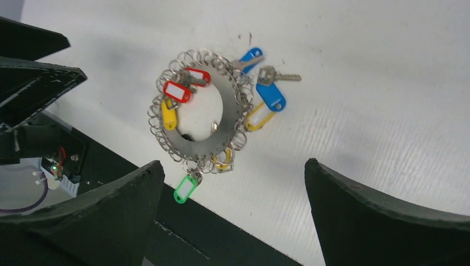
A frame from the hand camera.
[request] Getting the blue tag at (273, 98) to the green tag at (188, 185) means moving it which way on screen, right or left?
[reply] left
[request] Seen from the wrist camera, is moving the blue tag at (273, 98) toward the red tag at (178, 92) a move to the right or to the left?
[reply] left
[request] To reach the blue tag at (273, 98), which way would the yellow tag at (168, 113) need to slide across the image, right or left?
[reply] right
